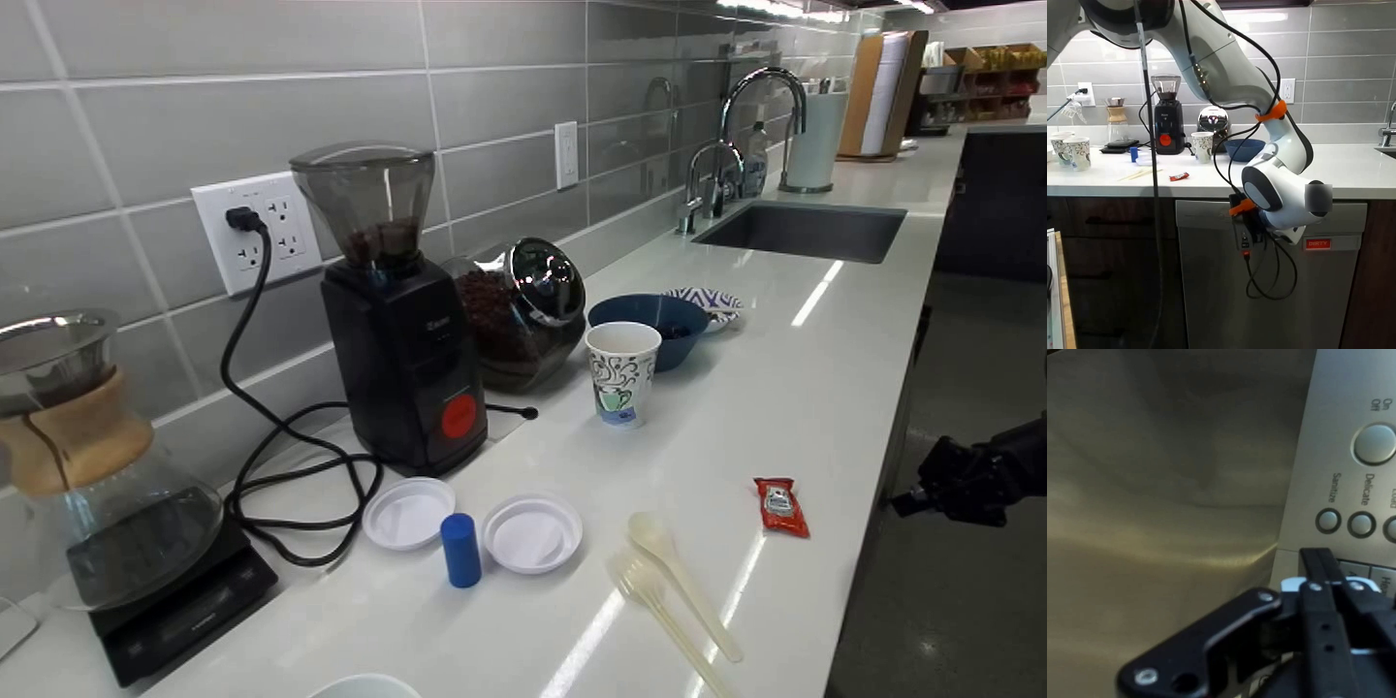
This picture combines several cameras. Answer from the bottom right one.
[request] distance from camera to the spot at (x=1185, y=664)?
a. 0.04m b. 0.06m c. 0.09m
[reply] c. 0.09m
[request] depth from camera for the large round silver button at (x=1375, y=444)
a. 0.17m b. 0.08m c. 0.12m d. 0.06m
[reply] a. 0.17m
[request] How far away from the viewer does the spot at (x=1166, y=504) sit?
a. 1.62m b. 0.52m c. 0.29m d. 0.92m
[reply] c. 0.29m
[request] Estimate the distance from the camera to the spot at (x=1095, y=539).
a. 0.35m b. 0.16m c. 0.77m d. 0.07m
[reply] a. 0.35m
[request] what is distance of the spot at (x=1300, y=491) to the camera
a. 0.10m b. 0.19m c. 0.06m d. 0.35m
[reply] b. 0.19m
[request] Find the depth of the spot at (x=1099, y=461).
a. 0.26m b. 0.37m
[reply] b. 0.37m
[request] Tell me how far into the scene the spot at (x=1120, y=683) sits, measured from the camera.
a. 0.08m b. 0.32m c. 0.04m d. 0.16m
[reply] a. 0.08m
